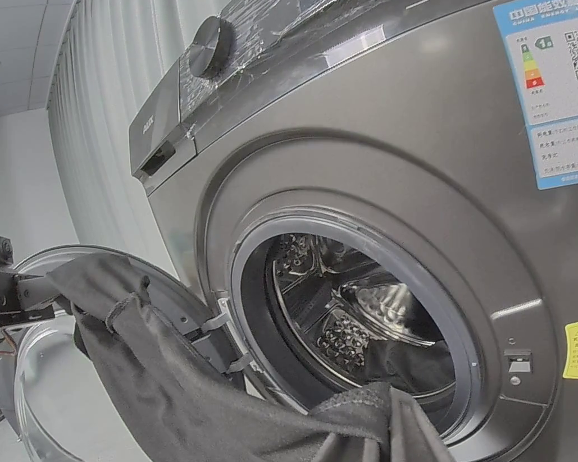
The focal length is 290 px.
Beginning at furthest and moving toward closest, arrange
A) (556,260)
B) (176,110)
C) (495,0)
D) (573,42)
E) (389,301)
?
(389,301)
(176,110)
(556,260)
(495,0)
(573,42)

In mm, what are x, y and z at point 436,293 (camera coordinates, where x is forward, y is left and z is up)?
(206, -113, -50)

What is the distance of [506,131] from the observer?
136 millimetres

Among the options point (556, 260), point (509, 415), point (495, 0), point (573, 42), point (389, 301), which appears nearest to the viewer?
point (573, 42)

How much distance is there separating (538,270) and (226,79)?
1.010ft

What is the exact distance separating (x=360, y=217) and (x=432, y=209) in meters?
0.064

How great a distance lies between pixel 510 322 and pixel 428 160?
0.137 metres

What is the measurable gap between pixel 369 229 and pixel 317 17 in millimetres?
170

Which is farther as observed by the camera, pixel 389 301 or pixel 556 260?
pixel 389 301

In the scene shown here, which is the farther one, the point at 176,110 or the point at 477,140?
the point at 176,110

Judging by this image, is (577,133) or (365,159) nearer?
(577,133)

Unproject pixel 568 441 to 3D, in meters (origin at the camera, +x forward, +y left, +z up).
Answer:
(0.149, -0.241, -0.203)

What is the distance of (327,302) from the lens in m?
0.674

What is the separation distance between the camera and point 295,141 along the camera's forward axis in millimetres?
252

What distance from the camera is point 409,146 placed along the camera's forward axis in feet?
0.605

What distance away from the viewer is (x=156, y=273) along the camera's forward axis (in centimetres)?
43.0

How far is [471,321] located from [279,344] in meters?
0.320

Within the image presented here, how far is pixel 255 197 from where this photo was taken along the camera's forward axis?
32.0 cm

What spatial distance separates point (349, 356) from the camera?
58.4cm

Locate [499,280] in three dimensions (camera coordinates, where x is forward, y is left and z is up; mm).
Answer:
(169, -146, -36)

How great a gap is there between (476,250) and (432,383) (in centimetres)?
34.3

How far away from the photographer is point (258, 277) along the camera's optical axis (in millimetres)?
413

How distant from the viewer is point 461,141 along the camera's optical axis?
0.519 feet
